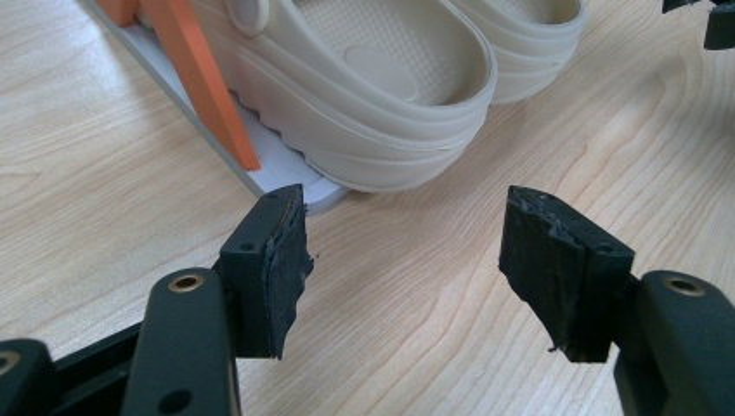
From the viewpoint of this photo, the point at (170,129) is 0.182 m away.
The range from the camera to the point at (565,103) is 0.262 m.
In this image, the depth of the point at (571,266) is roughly 0.074 m.
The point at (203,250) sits 0.157 m from the camera.
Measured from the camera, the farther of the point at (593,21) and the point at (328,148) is the point at (593,21).
